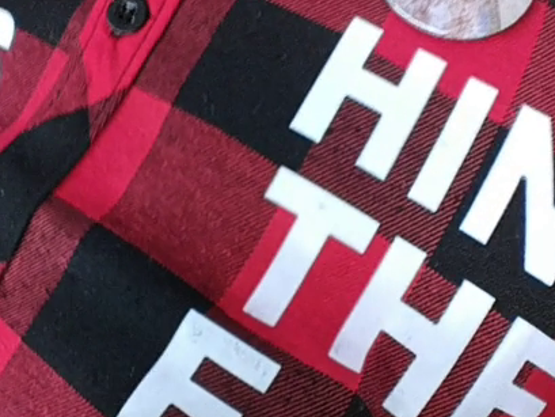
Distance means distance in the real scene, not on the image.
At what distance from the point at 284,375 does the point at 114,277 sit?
4.7cm

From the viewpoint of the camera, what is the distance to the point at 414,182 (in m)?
0.106

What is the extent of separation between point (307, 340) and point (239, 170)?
4.3 centimetres

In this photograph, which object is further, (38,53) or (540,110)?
(38,53)

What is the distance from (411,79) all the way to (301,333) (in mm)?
66

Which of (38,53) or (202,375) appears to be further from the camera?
(38,53)

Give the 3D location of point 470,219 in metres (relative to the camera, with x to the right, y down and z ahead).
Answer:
(0.045, 0.002, 0.103)

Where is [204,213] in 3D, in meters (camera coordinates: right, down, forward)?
(-0.018, 0.001, 0.112)

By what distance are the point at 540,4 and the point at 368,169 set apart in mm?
65

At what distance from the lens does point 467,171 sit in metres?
0.104

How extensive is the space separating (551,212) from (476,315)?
0.101ft

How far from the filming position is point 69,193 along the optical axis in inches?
4.56

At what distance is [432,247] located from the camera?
103mm

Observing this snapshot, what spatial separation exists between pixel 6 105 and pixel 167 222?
2.72 inches

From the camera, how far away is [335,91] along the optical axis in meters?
0.111

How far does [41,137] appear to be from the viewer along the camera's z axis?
0.394ft

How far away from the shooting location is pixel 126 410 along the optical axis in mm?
99

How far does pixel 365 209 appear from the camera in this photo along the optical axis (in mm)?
107

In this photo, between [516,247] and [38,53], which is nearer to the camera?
[516,247]

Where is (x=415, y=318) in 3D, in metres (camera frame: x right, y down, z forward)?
(0.032, 0.025, 0.101)

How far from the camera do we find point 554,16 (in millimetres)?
100
